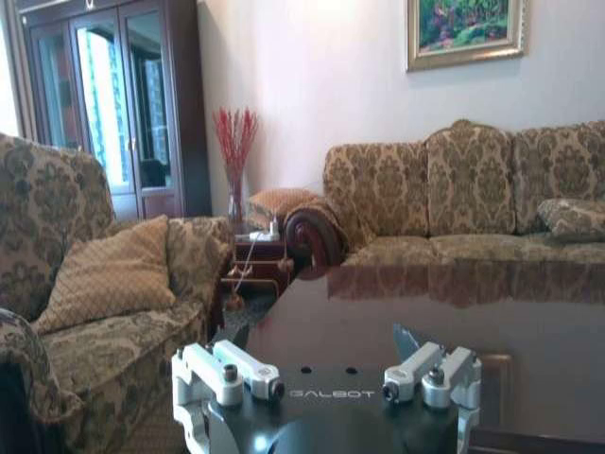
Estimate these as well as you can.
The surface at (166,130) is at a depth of 2.585 m.
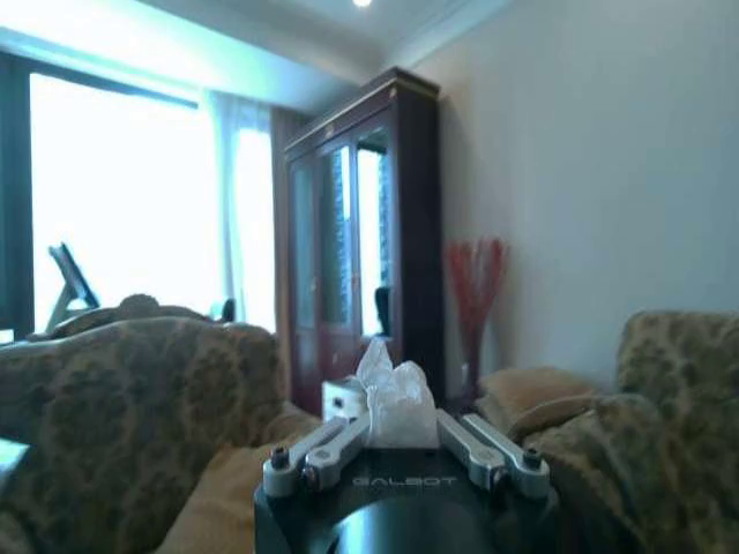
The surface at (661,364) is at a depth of 1.412 m.
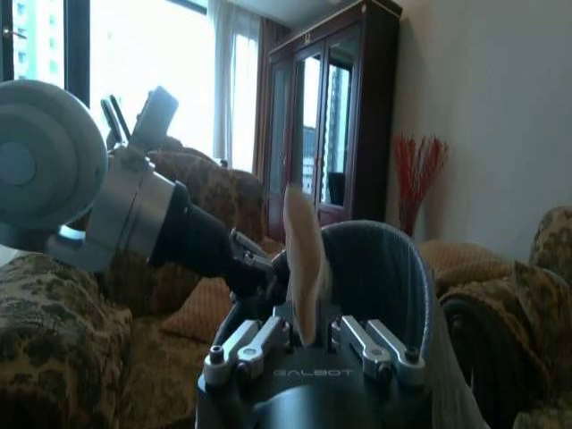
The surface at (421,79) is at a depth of 2.323 m.
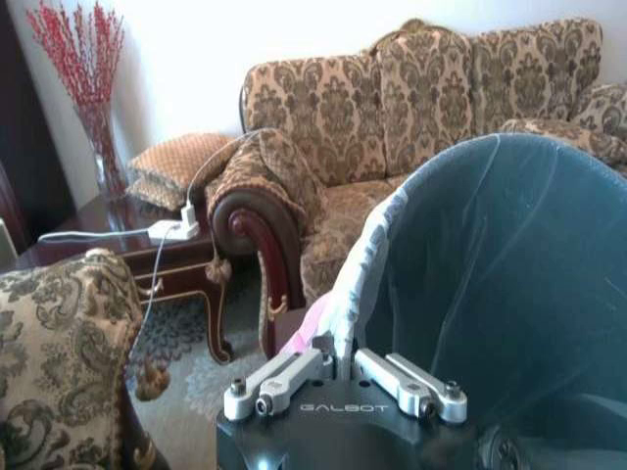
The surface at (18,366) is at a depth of 0.666 m.
